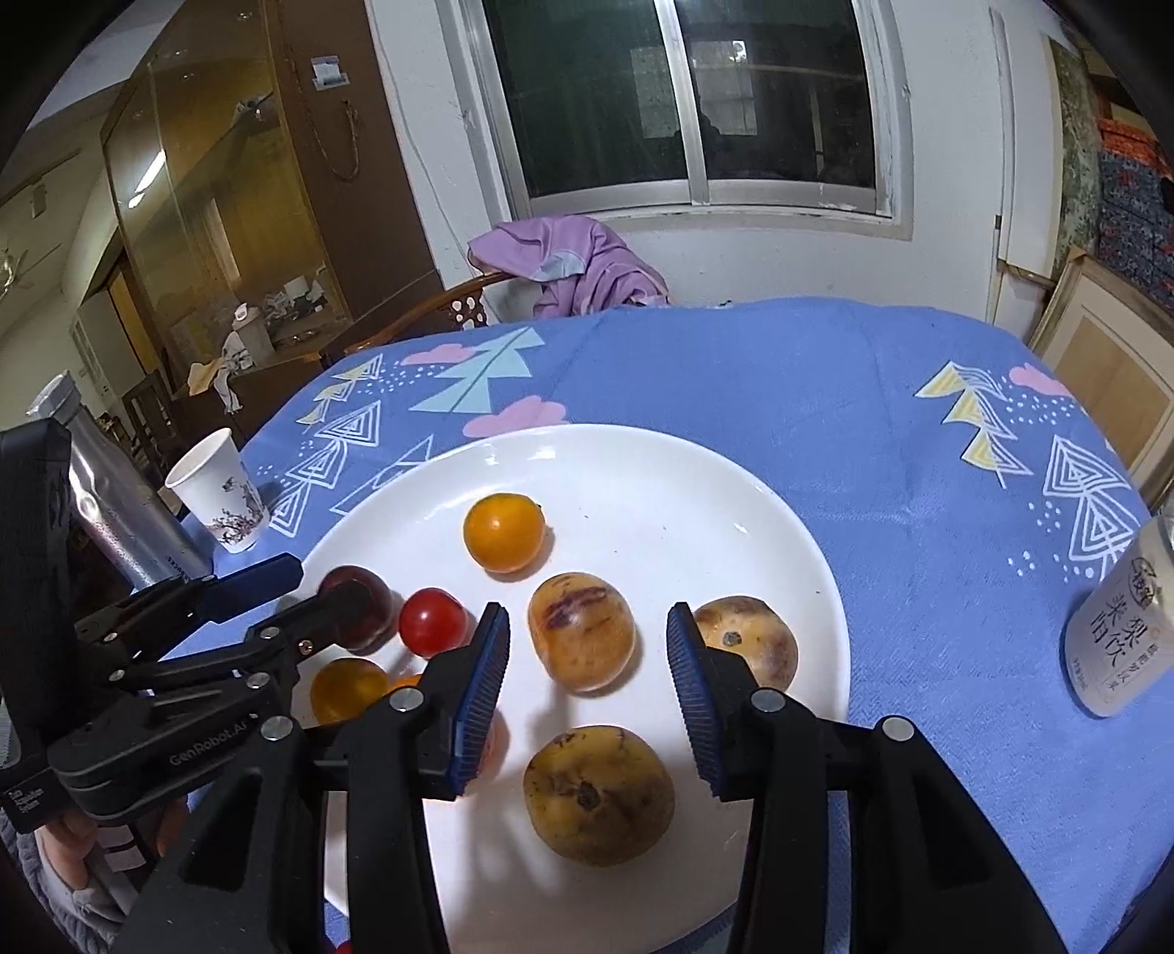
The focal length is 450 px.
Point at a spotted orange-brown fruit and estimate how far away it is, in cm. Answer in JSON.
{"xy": [581, 632], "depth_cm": 14.6}
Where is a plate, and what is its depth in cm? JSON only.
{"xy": [661, 499], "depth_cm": 22.3}
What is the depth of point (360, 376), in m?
0.467
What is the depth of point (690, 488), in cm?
21.6
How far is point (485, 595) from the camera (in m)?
0.212
